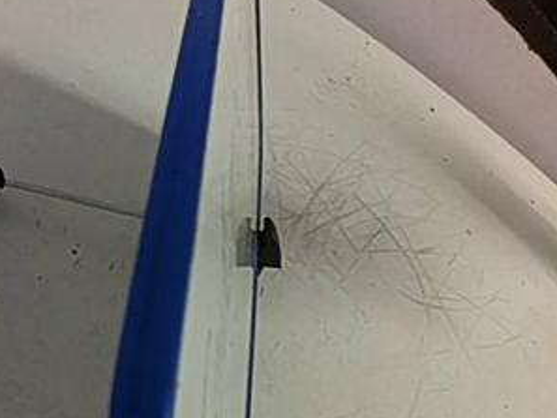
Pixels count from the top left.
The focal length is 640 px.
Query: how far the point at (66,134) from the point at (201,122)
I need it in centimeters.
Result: approx. 30.8 centimeters
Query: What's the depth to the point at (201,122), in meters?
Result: approx. 0.087 meters
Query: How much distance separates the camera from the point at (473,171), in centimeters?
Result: approx. 61.3 centimeters
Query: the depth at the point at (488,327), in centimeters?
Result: approx. 45.8 centimeters
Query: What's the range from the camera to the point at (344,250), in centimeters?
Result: approx. 42.8 centimeters
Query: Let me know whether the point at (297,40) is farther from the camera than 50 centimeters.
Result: yes
